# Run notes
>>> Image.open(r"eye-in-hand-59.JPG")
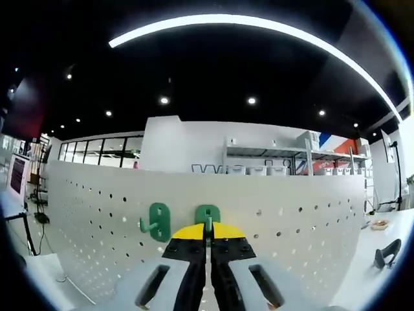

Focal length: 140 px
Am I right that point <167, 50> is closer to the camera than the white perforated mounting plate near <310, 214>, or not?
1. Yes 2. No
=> 2
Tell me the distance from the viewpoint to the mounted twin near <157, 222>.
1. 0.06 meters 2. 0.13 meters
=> 2
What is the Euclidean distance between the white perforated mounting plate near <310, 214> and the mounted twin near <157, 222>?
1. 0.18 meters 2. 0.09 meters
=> 1
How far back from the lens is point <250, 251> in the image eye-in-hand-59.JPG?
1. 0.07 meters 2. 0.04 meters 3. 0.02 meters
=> 1
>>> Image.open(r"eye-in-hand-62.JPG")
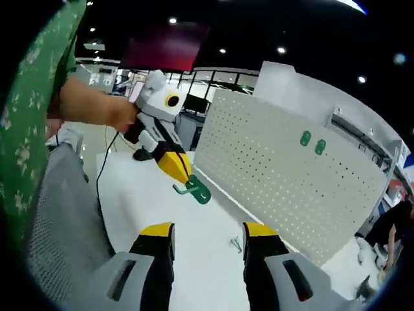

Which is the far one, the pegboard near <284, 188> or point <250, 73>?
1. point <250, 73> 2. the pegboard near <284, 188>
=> 1
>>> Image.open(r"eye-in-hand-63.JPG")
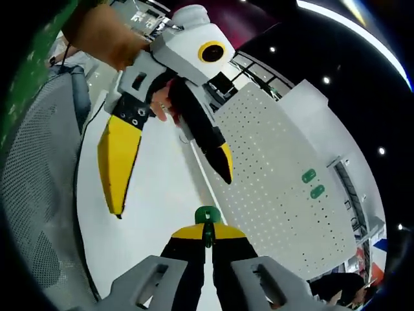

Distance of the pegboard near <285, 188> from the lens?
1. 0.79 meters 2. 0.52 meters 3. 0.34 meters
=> 3
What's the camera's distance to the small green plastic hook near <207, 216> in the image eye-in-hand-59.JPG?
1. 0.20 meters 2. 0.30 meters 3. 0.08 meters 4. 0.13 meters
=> 4
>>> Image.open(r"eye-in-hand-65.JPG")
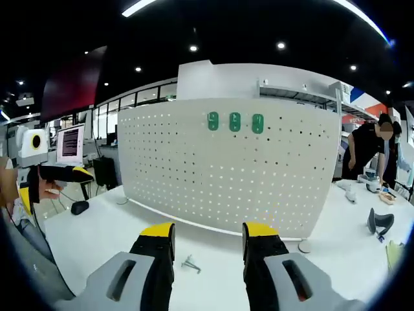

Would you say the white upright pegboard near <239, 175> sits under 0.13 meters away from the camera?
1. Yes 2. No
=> 2
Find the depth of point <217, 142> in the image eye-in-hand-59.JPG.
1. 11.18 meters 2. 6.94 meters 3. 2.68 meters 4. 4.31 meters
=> 3
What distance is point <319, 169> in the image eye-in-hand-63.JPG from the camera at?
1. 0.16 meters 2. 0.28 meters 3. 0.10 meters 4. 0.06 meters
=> 2
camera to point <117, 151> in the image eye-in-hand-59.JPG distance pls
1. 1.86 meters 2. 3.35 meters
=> 2
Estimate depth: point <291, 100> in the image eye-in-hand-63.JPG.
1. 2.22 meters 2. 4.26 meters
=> 1
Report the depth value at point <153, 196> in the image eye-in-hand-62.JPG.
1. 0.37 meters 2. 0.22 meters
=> 1
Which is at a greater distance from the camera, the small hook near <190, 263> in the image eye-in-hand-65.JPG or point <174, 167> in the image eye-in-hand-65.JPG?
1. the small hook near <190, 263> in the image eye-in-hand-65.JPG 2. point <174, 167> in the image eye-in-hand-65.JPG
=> 2
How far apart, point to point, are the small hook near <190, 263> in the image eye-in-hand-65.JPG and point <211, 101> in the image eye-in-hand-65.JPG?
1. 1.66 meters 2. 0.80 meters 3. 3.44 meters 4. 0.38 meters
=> 4
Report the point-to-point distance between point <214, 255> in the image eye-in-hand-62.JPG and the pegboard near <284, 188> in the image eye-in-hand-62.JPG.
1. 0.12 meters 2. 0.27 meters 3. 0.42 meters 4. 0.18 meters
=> 2
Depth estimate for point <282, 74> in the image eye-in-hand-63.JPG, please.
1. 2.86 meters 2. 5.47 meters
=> 1
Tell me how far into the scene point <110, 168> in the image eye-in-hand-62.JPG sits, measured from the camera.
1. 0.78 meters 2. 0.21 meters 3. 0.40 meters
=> 3
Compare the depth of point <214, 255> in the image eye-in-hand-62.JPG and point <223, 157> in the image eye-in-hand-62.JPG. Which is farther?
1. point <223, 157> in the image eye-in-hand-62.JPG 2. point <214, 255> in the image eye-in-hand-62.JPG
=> 1
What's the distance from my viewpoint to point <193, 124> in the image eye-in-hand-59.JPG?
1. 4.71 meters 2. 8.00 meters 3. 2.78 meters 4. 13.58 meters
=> 3
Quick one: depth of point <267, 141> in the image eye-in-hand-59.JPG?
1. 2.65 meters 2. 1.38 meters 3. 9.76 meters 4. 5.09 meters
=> 1
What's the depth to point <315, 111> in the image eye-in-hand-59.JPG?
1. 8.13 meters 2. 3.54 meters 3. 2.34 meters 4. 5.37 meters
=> 3
